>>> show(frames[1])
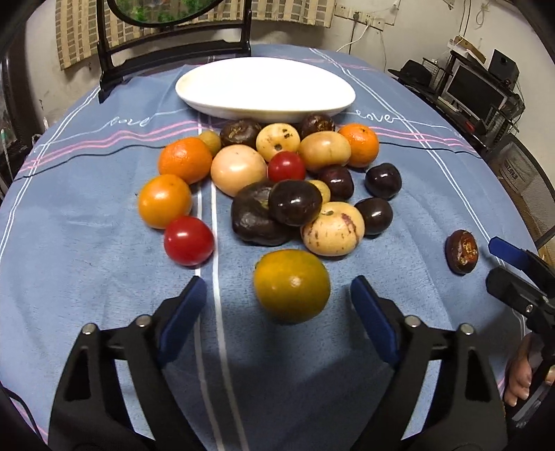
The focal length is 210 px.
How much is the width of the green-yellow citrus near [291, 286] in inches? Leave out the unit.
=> 1.5
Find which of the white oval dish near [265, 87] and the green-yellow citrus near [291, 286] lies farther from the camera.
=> white oval dish
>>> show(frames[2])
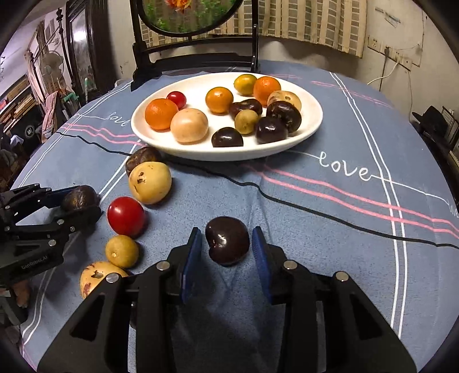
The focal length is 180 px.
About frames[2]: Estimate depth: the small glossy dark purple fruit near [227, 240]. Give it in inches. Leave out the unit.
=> 4.1
